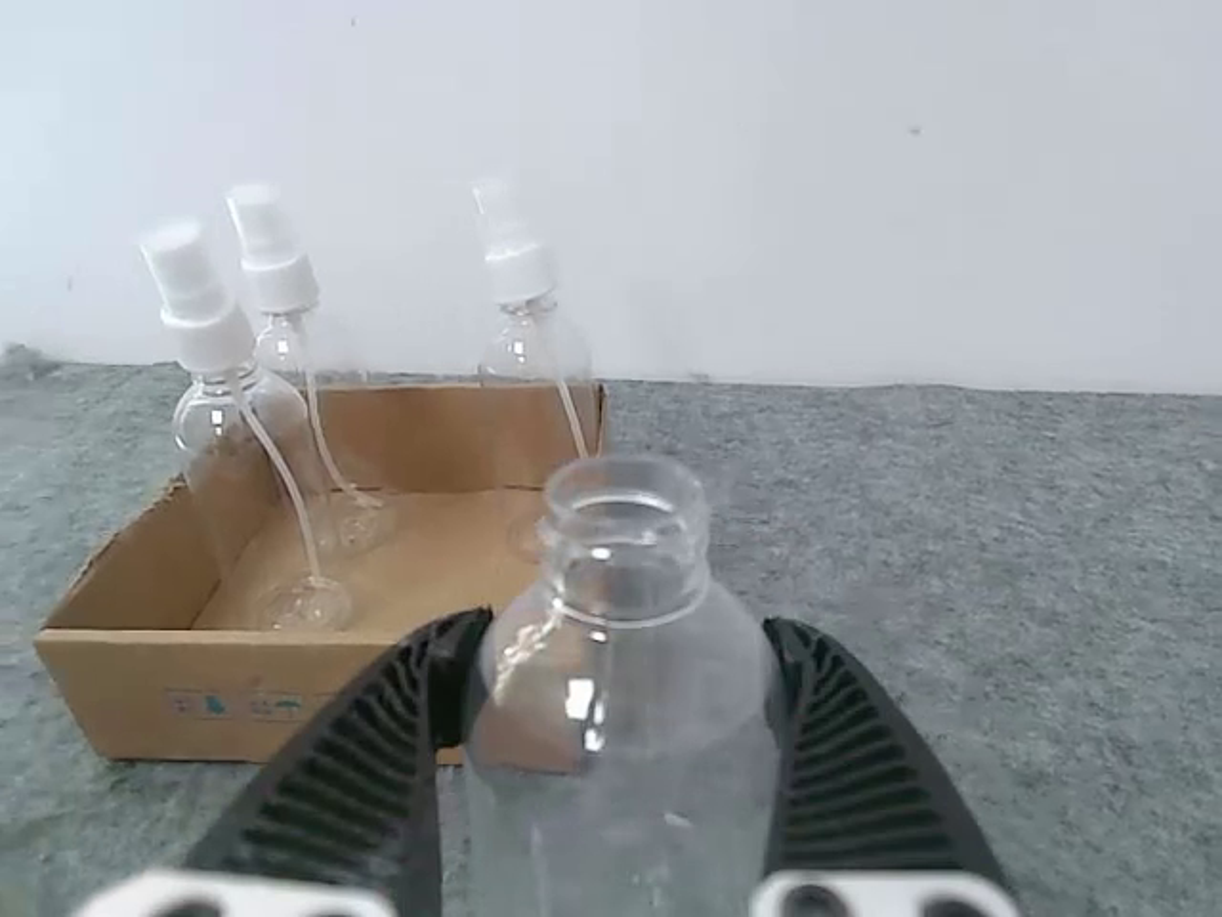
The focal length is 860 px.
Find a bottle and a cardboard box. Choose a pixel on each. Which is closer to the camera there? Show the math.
Bottle: pixel (621, 746), depth ≈ 11.1 cm
Cardboard box: pixel (155, 658), depth ≈ 24.3 cm
Depths: 11.1 < 24.3
Closer to the camera: bottle
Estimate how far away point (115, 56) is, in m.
0.438
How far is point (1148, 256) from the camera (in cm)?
42.2
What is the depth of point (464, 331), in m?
0.493
